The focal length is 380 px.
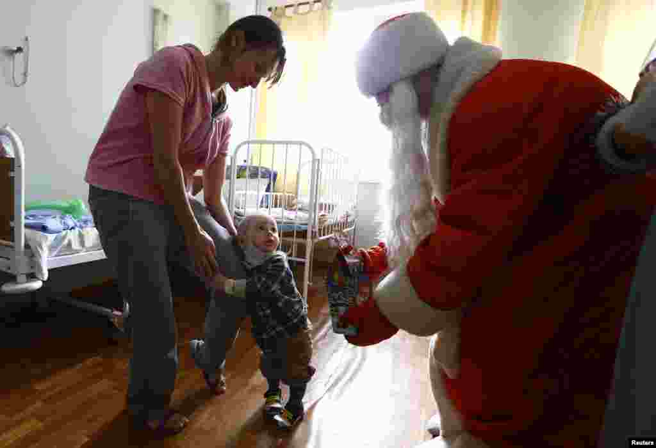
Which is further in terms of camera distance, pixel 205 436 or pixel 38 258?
pixel 38 258

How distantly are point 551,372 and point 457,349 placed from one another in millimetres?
130

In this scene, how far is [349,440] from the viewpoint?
1.13 metres

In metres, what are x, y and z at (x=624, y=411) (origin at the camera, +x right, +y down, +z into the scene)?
(0.30, 0.19, 0.38)

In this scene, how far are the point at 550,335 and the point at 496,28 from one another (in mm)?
3091

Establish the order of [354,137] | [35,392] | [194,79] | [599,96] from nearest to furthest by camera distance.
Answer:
[599,96], [194,79], [35,392], [354,137]

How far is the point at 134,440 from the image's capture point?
3.56ft

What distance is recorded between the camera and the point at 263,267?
1210 mm

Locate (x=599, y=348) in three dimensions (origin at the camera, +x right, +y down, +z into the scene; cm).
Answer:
(36, 17, 51)

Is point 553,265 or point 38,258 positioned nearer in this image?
point 553,265

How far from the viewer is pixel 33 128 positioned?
2064 mm

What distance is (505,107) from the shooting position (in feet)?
1.67

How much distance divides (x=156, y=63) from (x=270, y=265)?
2.13ft

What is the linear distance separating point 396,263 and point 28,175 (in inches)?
87.9

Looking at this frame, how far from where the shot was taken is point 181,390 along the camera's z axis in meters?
1.35

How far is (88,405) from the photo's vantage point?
124 centimetres

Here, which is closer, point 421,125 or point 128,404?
point 421,125

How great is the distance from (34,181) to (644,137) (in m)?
2.58

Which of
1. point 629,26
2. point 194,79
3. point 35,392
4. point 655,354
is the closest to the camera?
point 655,354

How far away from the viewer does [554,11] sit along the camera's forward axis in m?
2.79

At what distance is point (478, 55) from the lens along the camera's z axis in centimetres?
59

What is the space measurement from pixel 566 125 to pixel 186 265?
1.04 metres

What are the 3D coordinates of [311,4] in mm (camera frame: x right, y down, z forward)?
(-149, -2007, 3473)
